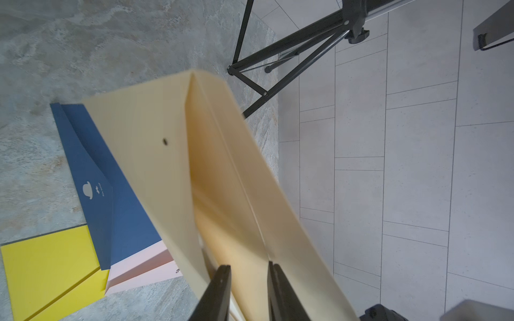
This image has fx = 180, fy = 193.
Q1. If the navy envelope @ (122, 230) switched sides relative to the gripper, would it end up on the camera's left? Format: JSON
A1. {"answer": "no"}

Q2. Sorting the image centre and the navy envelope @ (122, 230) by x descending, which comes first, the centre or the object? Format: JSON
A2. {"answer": "the centre"}

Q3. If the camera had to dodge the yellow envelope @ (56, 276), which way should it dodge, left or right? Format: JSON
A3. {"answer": "right"}

